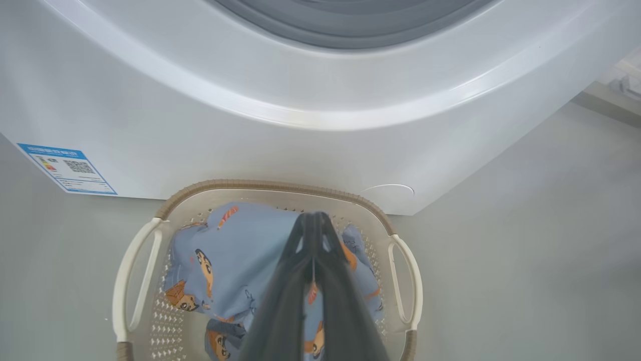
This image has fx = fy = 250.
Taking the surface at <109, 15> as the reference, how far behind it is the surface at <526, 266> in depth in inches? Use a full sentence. The depth gap between the surface at <109, 15> and the farther surface at <526, 266> is 14.9 inches.
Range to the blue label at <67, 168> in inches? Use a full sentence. From where the picture was taken, the blue label at <67, 168> is about 11.2 inches away.
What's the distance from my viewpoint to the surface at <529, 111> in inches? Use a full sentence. From the viewpoint of this photo, the surface at <529, 111> is 11.0 inches away.
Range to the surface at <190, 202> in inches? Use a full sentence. The distance from the camera to the surface at <190, 202> is 11.4 inches.
